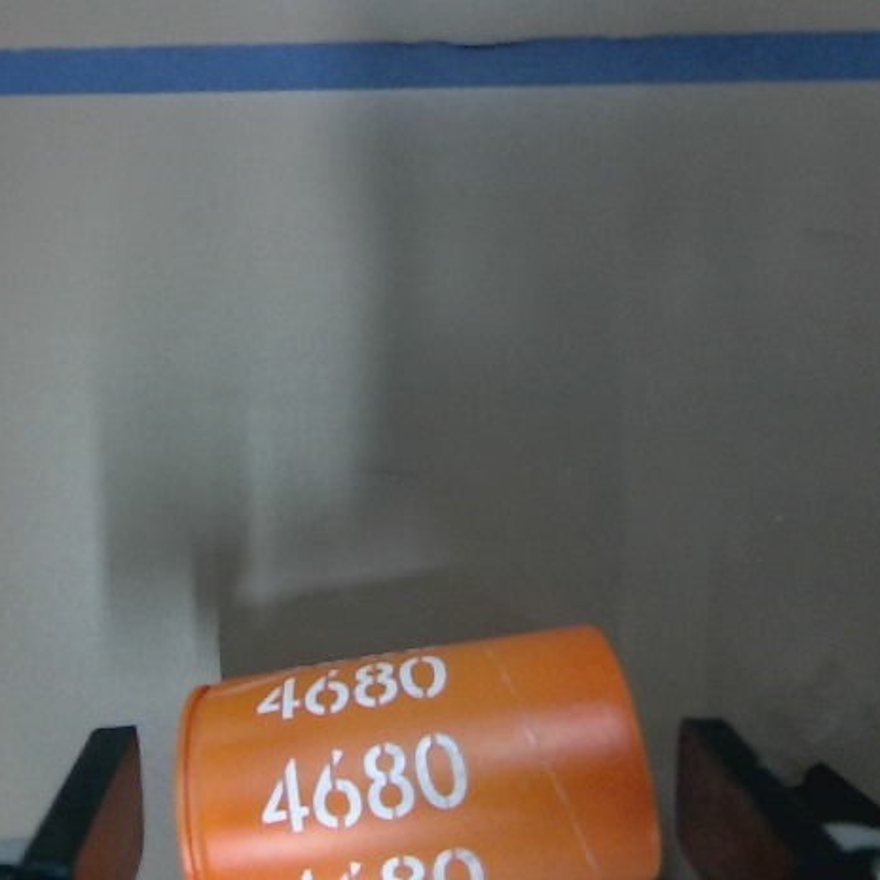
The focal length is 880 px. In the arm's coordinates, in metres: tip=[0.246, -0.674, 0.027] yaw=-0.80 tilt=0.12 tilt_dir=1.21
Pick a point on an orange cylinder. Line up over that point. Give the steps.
Orange cylinder: at (469, 761)
Where the gripper would land: (401, 743)
Error right in the image ≈ 0.011 m
Error up in the image ≈ 0.002 m
Image right, in the arm's axes = (cos(yaw), sin(yaw)) = (cos(-0.80), sin(-0.80)) = (0.697, -0.717)
Image up, in the arm's axes = (-sin(yaw), cos(yaw)) = (0.717, 0.697)
Move = error right · image right + error up · image up = 0.011 · (0.697, -0.717) + 0.002 · (0.717, 0.697) = (0.009, -0.006) m
Target = tip + move = (0.246, -0.674) + (0.009, -0.006) = (0.255, -0.680) m
Length of the move = √(0.009² + (-0.006)²) = 0.011 m
Lined up before the move (within 0.02 m)? 0.011 < 0.02, so yes
